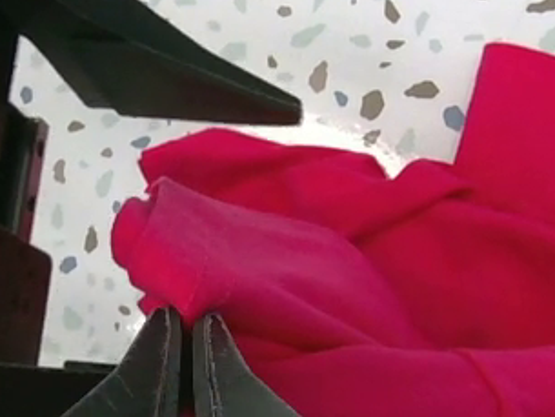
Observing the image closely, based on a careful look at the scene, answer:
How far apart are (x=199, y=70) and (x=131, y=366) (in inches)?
4.83

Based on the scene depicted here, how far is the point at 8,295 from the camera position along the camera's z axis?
0.661 feet

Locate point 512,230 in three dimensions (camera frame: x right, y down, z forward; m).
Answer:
(0.113, 0.011, 0.364)

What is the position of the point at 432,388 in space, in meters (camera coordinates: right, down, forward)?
(0.042, 0.050, 0.202)

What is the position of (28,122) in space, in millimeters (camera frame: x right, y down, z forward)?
(-83, -29, 232)

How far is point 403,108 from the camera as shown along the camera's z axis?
0.444 metres

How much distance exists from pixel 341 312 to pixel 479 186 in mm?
222

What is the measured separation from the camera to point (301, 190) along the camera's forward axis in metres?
0.411

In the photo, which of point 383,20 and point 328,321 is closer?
point 328,321

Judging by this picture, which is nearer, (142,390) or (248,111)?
(142,390)

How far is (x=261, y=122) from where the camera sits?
23.9cm

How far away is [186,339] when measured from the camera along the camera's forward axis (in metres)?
0.131

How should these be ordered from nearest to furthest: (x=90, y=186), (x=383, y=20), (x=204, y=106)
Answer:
(x=204, y=106)
(x=383, y=20)
(x=90, y=186)

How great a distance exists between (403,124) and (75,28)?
0.928 feet

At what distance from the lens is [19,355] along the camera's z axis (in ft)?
0.688

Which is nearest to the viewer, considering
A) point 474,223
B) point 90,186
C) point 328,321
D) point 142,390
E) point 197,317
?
point 142,390

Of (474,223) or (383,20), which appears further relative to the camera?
(383,20)

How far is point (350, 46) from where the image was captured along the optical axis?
0.463m

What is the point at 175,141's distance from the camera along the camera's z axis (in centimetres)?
45.8

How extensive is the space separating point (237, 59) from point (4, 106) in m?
0.312

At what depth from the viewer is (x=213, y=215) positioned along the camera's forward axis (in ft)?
0.567

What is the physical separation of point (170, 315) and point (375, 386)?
0.236 ft

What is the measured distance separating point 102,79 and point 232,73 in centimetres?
4.0
